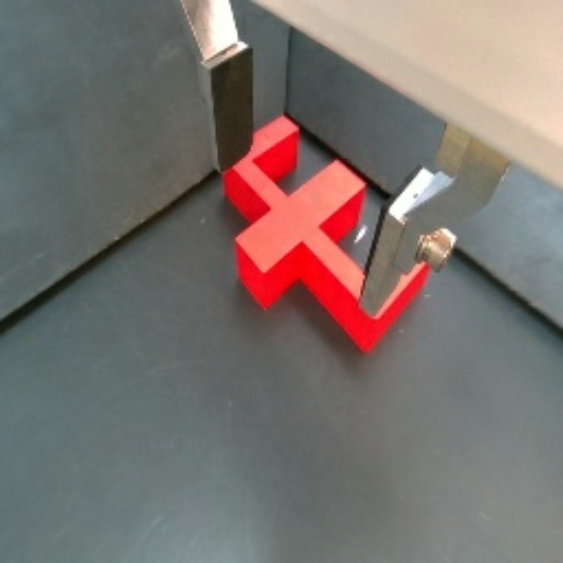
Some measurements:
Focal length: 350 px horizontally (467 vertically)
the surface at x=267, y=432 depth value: 19.9 cm.
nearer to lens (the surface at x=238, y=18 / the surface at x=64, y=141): The surface at x=64, y=141.
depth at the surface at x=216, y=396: 20.8 cm.
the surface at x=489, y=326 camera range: 23.5 cm.
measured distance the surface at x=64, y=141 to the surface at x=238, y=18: 16.7 cm.
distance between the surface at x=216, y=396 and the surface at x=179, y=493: 4.5 cm.
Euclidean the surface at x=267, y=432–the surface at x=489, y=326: 16.2 cm.
